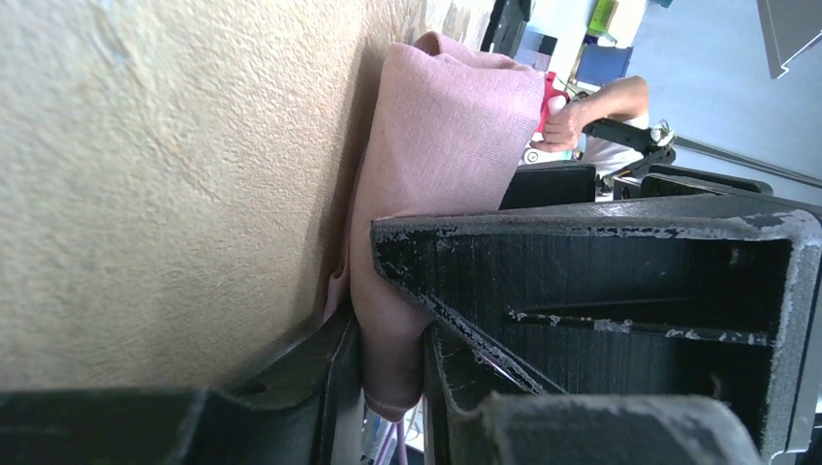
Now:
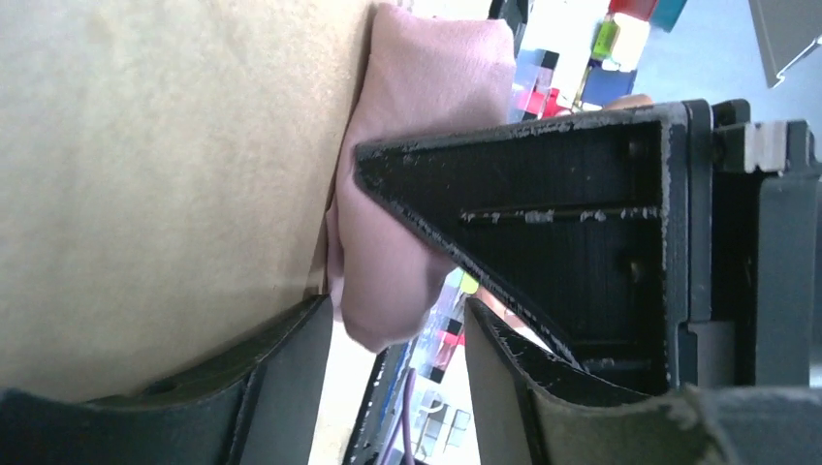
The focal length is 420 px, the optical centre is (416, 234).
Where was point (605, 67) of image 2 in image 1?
[601, 43]
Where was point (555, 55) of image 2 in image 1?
[554, 41]
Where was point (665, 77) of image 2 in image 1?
[663, 54]
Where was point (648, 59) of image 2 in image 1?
[644, 34]
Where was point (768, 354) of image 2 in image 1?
out of view
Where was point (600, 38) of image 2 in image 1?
[596, 13]
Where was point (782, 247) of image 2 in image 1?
out of view
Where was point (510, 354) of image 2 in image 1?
on the gripper
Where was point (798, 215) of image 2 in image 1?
out of view
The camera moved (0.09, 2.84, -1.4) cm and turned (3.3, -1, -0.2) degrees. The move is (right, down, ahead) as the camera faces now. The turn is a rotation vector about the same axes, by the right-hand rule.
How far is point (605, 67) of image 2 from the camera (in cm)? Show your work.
Same point in image 1: (601, 43)
Lens distortion: small
Without the rotation = (601, 43) rotated by (-3.3, 1, 0.2) degrees = (606, 71)
Parallax in y = 71 - 67 = 4 px, too small to triangulate
Depth by eye ≈ 242.2 cm
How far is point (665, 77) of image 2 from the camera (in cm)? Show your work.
Same point in image 1: (663, 54)
Lens distortion: small
Without the rotation = (663, 54) rotated by (-3.3, 1, 0.2) degrees = (668, 81)
Parallax in y = 81 - 77 = 4 px, too small to triangulate
Depth by eye ≈ 244.6 cm
